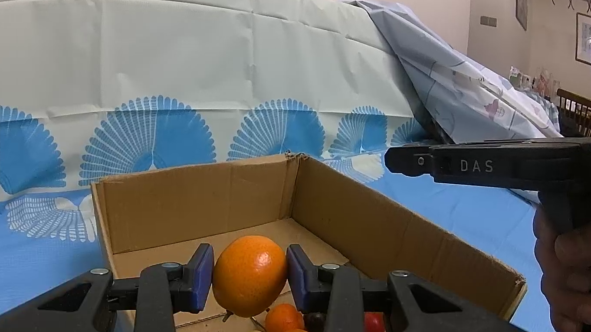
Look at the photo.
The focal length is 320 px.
Q: How much distance lies between the small orange fruit at x=250, y=272 and the cardboard box at x=153, y=217, point to point in mm? Tell me briefly.
A: About 271mm, straight-line.
Q: Would the small orange fruit at x=250, y=272 make it through a 13mm-wide passage?
A: nope
Q: I'd like the distance from the camera to the small orange fruit at x=250, y=272. (Unit: mm) Tell me briefly.
A: 135mm or so.
